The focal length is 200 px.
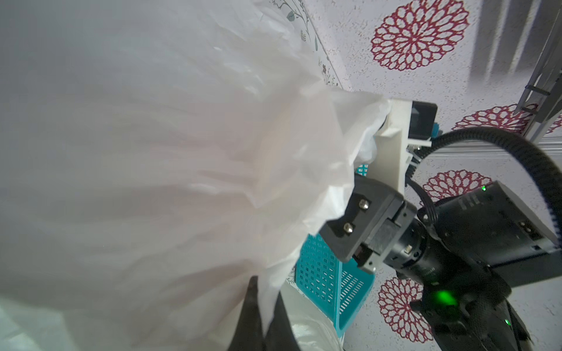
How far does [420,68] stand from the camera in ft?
1.604

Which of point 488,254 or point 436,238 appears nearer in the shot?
point 488,254

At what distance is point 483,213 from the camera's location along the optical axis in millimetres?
150

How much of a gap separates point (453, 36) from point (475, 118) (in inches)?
11.90

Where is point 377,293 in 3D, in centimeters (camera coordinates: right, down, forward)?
(40.6, 40.3, 70.7)

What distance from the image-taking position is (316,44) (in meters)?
0.425

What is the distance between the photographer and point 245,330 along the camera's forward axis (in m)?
0.061

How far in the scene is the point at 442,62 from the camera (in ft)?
1.505

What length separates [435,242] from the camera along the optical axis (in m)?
0.170

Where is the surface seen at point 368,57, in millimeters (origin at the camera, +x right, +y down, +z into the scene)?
(265, -282, 500)

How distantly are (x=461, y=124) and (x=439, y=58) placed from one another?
0.279 metres

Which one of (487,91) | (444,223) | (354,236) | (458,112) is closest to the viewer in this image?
(354,236)

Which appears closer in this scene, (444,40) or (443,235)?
(443,235)

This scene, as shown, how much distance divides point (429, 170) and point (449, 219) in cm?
74.3

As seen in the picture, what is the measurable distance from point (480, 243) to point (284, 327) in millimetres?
180

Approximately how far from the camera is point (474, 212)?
15.4 centimetres

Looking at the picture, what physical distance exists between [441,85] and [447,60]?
8.0 centimetres

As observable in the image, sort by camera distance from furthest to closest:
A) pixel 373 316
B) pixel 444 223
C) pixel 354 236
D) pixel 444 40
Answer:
pixel 373 316, pixel 444 40, pixel 444 223, pixel 354 236

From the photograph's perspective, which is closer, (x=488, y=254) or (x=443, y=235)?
(x=488, y=254)

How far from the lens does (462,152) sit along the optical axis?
689 mm

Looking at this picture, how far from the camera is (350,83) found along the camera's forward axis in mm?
593

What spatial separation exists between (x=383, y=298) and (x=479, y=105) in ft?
2.073

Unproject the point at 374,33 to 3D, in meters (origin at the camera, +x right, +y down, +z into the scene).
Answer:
(0.249, -0.301, 0.445)
